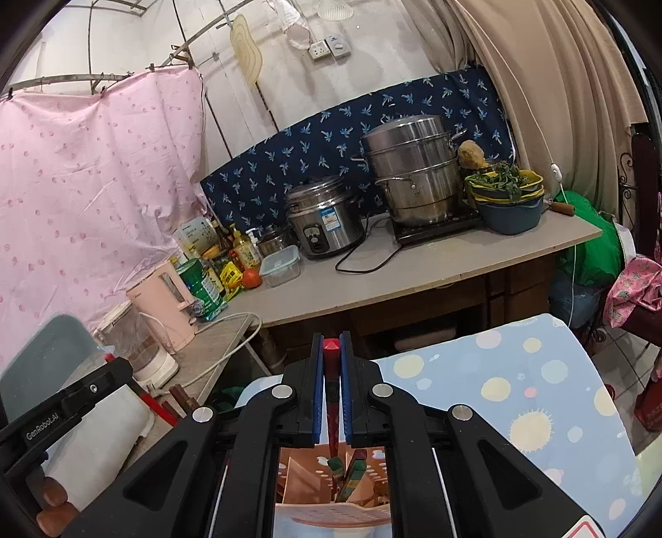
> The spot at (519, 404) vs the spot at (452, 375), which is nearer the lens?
The spot at (519, 404)
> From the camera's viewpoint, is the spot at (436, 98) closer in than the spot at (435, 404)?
No
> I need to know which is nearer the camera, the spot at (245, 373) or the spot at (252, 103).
The spot at (245, 373)
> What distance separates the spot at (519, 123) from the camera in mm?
662 mm
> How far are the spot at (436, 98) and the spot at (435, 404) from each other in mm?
1080 mm
